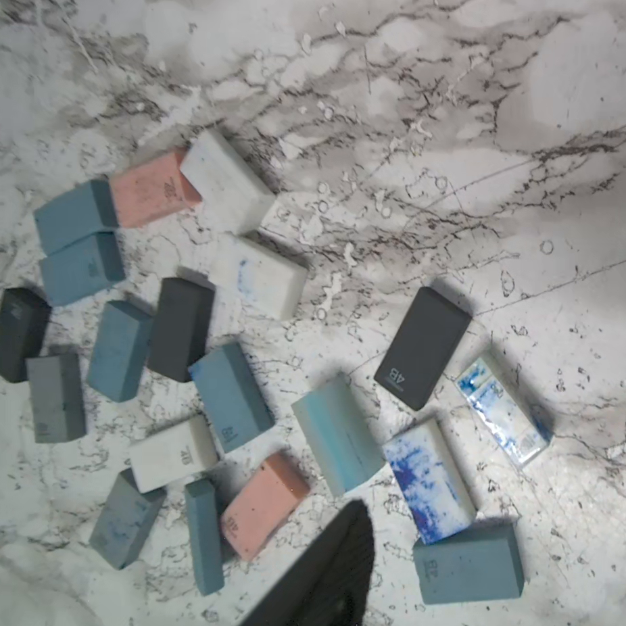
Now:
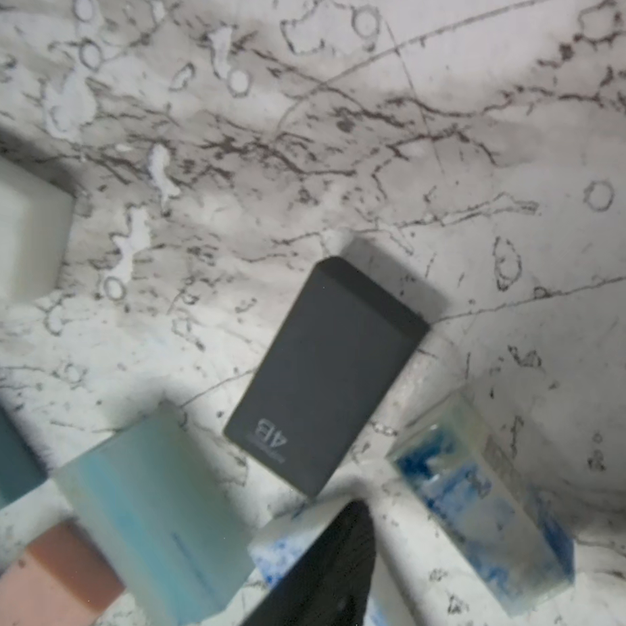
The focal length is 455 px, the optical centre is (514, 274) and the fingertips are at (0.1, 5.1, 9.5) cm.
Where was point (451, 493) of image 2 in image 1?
[484, 397]
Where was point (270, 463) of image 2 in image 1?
[396, 392]
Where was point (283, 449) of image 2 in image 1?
[402, 384]
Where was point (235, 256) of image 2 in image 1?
[380, 292]
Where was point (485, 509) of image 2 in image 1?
[501, 404]
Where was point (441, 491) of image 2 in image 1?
[479, 396]
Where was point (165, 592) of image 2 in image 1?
[340, 471]
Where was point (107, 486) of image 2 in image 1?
[316, 410]
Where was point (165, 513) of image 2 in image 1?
[342, 425]
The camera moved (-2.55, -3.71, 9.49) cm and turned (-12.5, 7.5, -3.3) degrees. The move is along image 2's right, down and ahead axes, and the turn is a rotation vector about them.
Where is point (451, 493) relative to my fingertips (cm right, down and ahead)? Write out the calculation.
Same point in image 1: (484, 397)
Lens distortion: small
Corrected for the turn = (484, 397) rotated by (12.5, -7.5, 3.3) degrees = (421, 292)
Parallax in y = 292 − 493 = -201 px
Pixels from centre = 292 − 274 = 18 px
Depth = (focal length × move down − pixels from centre × move ahead) / parallax = (455 × (-3.71) − 18 × 9.49) / (-201) = (-1688.05 − 170.82) / (-201) = -1858.87 / (-201) = 9.2 cm
Right of the camera ≈ -1.3 cm
Down from the camera ≈ 4.2 cm
Offset = (right, down, depth) − fingertips = (-1.3, 4.2, 9.2) − (0.1, 5.1, 9.5) = (-1.4, -0.9, -0.3) cm
Between the fingers? yes
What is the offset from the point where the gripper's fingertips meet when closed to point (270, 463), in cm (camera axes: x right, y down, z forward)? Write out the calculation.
Same point in image 1: (396, 392)
Lens distortion: small
Corrected for the turn = (396, 392) rotated by (12.5, -7.5, 3.3) degrees = (330, 284)
Parallax in y = 284 − 463 = -179 px
Pixels from centre = 284 − 274 = 10 px
Depth = (focal length × move down − pixels from centre × move ahead) / parallax = (455 × (-3.71) − 10 × 9.49) / (-179) = (-1688.05 − 94.9) / (-179) = -1782.95 / (-179) = 10.0 cm
Right of the camera ≈ -5.3 cm
Down from the camera ≈ 3.9 cm
Offset = (right, down, depth) − fingertips = (-5.3, 3.9, 10.0) − (0.1, 5.1, 9.5) = (-5.4, -1.2, 0.5) cm
Between the fingers? no
